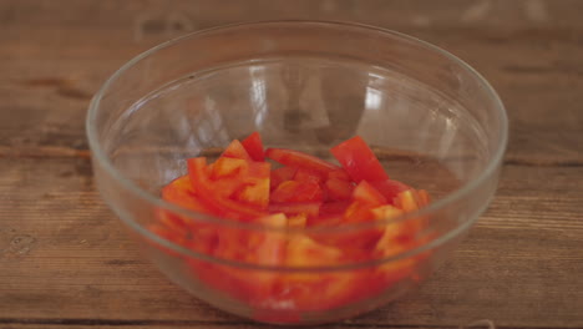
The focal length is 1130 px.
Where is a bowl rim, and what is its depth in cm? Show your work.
Position in the image: (253, 226)
Opposite edges: (92, 155), (507, 140)
Span in pixels = sqrt((507 - 92)^2 + (155 - 140)^2) = 415 px
True span: about 18.1 cm
Depth = focal length * true span / span in pixels = 1130 * 18.1 / 415 = 49.3 cm
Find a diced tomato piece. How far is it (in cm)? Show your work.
Position in the image: (216, 198)
Opposite edges: (188, 168), (252, 219)
Span in pixels = sqrt((252 - 188)^2 + (219 - 168)^2) = 82 px
True span: about 3.8 cm
Depth = focal length * true span / span in pixels = 1130 * 3.8 / 82 = 52.4 cm
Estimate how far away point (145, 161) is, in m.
0.582
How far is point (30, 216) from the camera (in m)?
0.605
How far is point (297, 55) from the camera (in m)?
0.625
